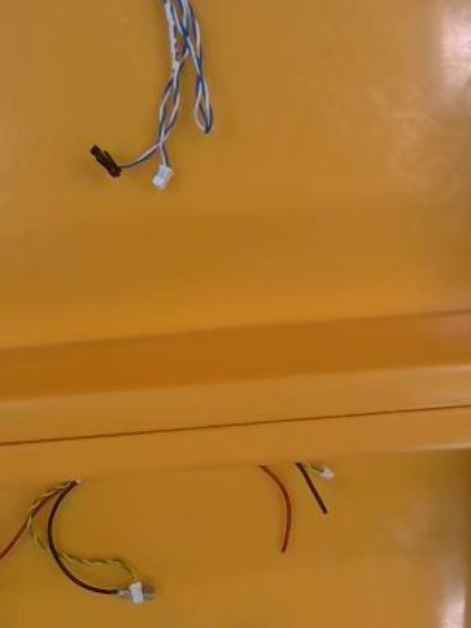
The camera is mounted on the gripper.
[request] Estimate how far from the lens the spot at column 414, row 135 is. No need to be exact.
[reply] 0.26 meters
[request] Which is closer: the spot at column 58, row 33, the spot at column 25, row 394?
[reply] The spot at column 25, row 394
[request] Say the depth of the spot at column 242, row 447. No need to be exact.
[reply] 0.21 meters
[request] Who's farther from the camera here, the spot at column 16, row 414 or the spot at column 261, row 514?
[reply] The spot at column 261, row 514
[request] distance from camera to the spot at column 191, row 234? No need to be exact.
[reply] 0.26 meters
